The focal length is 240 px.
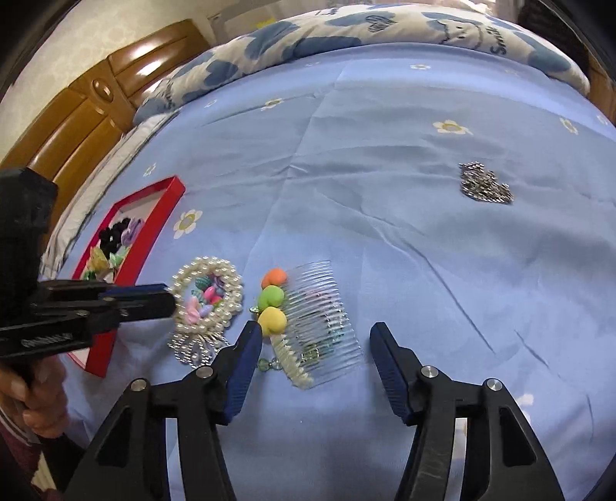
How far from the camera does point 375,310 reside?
0.446ft

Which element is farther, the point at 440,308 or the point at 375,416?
the point at 440,308

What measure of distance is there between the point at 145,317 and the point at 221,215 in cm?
13.9

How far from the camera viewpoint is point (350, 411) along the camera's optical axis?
10.7 centimetres

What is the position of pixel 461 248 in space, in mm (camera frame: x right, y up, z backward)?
(101, 11, -139)

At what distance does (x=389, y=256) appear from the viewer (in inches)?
6.02

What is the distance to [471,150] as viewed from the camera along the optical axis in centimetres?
18.6

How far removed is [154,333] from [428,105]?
42.0 cm

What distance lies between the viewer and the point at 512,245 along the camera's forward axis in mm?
126

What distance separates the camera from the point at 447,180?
0.178m

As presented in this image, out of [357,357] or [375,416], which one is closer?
[375,416]

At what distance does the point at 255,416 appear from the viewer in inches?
4.62

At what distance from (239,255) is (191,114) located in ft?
2.234

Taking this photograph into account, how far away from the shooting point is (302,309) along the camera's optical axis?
0.489 feet

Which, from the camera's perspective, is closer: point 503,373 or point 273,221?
point 503,373

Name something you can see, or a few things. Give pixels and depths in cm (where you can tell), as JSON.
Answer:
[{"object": "heart beads", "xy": [272, 299], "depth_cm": 14.2}, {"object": "clear comb", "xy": [323, 308]}]

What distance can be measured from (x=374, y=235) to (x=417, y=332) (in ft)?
0.247

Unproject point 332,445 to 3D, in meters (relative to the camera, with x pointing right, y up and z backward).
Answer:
(0.010, -0.095, -0.098)
